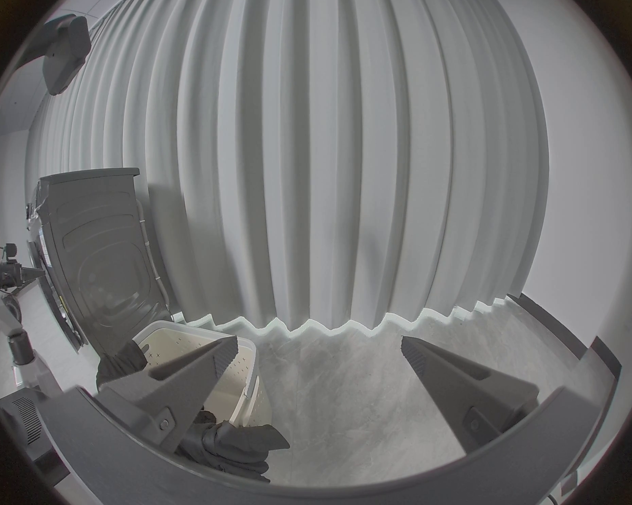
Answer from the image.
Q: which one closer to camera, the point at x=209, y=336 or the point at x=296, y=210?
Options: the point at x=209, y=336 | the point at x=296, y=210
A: the point at x=209, y=336
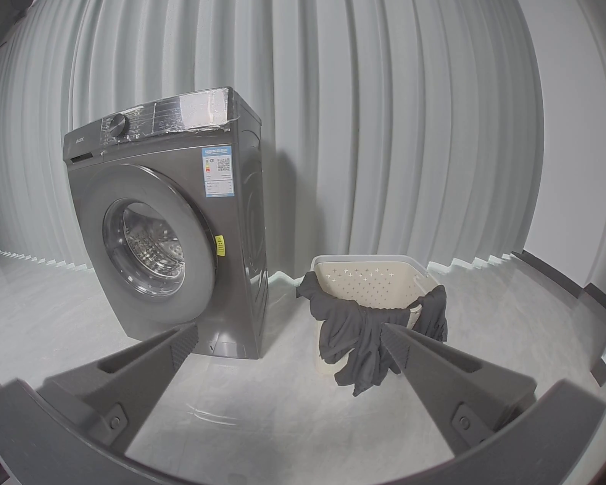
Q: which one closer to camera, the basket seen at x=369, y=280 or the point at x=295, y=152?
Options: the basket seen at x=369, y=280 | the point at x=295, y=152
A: the basket seen at x=369, y=280
